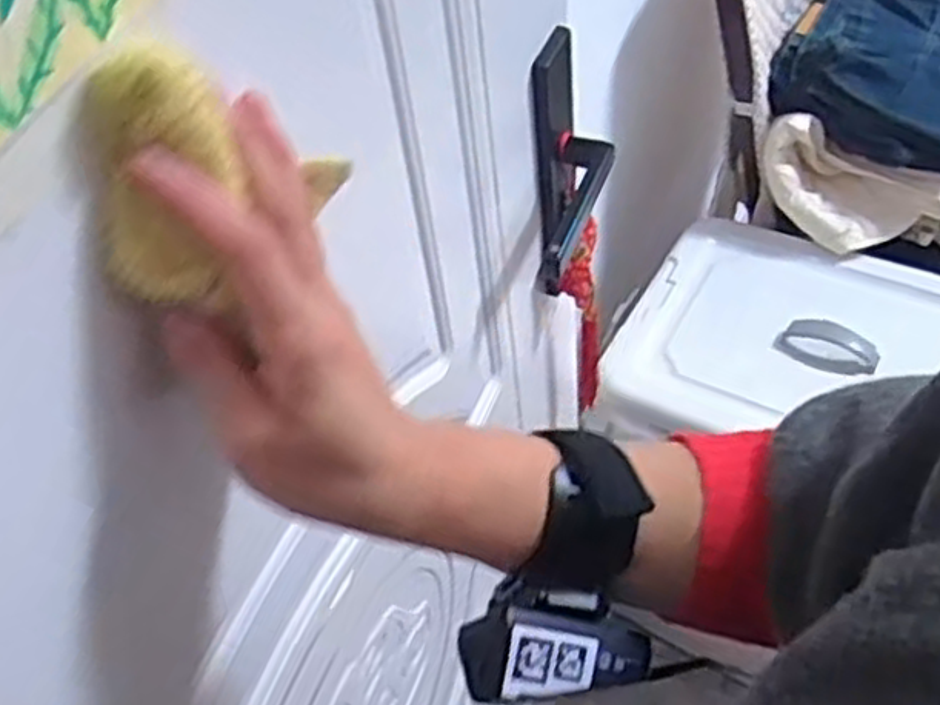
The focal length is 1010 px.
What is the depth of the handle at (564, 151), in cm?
73.8
